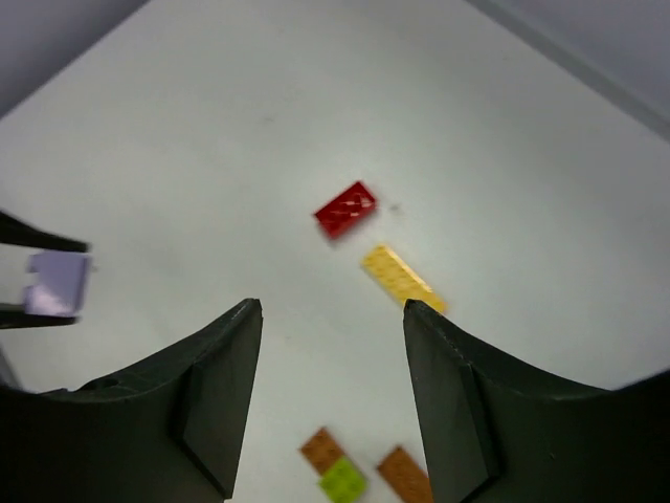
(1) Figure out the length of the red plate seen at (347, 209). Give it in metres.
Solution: About 0.066 metres.
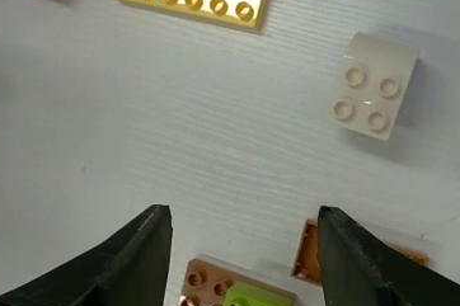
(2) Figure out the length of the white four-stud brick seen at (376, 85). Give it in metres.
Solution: About 0.046 metres.
